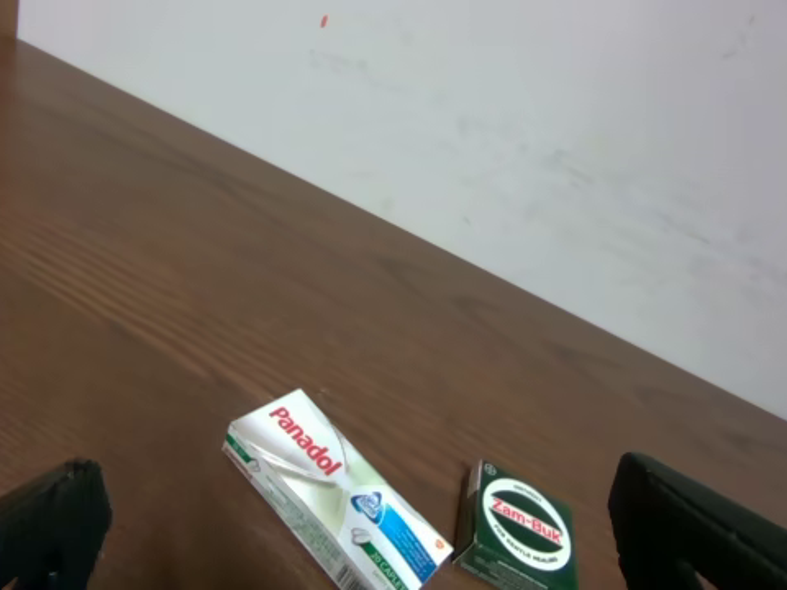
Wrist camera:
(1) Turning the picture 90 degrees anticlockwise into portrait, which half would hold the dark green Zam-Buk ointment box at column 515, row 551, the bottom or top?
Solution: Top
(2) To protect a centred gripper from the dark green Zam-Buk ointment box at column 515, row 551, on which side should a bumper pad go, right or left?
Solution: Right
